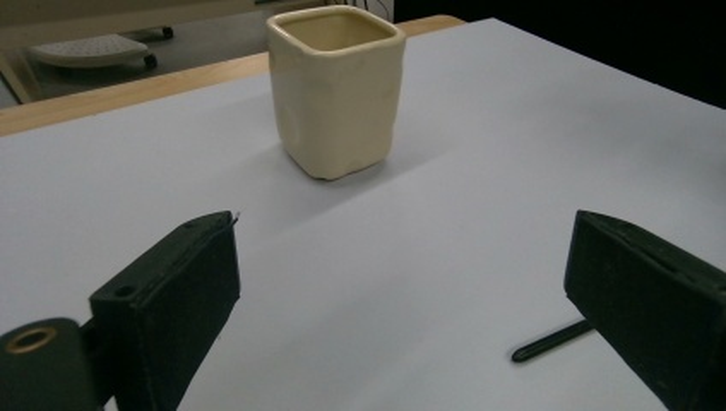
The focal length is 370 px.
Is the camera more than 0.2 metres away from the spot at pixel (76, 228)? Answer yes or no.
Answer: Yes
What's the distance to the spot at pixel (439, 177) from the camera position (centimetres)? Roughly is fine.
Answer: I'd estimate 32 centimetres.
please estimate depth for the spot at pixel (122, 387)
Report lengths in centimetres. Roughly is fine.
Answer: Maybe 6 centimetres.
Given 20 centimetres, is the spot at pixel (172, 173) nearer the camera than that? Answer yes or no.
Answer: No
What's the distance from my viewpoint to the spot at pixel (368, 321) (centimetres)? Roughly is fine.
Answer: 22 centimetres from the camera.
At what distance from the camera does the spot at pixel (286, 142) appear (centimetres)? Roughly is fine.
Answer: Depth: 31 centimetres.
